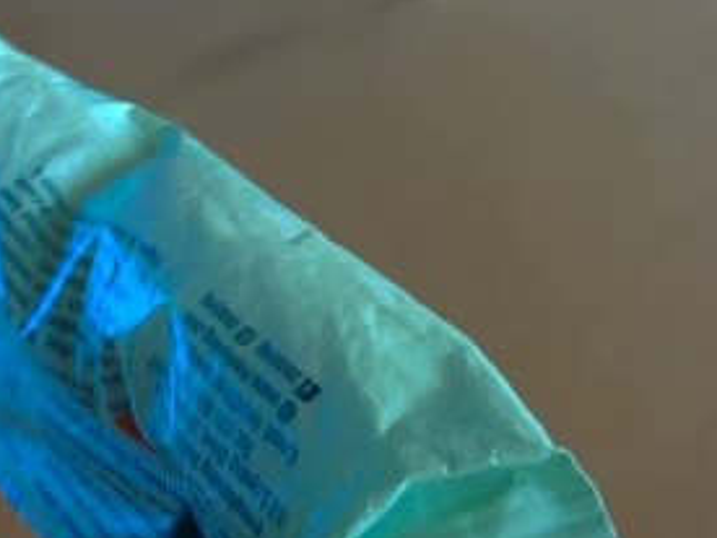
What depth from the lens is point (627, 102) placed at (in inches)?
10.26

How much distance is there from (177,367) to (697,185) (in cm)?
23.4

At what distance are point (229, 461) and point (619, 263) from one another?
0.233m

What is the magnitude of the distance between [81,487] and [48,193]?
35 mm

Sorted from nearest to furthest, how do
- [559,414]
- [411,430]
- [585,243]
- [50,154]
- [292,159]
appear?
[411,430] → [50,154] → [292,159] → [585,243] → [559,414]

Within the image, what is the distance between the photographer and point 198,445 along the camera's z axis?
0.264 ft

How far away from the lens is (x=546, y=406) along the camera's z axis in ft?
1.041

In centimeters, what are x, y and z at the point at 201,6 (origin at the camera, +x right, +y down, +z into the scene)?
(-4.5, -7.4, 23.2)

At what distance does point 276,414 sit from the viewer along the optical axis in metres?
0.079

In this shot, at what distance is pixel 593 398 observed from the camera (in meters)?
0.317

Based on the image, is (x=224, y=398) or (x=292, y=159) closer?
(x=224, y=398)

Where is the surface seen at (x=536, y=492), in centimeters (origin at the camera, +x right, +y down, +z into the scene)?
(1.6, 2.0, 8.0)

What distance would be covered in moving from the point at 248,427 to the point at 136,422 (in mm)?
17

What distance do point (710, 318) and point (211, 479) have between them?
0.866 feet

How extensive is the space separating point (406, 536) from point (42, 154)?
0.064 meters

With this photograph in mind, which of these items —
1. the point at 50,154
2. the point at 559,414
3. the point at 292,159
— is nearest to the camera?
the point at 50,154

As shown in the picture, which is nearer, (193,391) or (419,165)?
(193,391)

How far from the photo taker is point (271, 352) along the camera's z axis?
82 millimetres

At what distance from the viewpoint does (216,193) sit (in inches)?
3.74

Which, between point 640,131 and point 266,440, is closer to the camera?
point 266,440

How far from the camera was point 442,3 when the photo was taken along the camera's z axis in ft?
0.784

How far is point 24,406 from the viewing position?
0.101 meters

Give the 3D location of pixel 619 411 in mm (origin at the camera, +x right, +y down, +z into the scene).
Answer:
(95, 52, 322)
